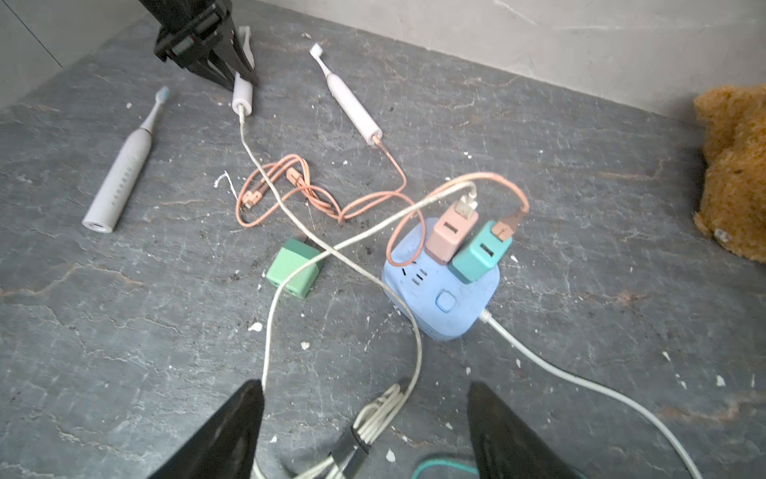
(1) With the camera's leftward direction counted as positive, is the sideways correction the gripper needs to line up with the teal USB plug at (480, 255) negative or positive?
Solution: negative
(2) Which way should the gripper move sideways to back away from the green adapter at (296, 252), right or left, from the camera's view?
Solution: right
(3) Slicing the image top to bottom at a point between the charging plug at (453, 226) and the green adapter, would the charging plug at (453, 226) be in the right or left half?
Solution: right
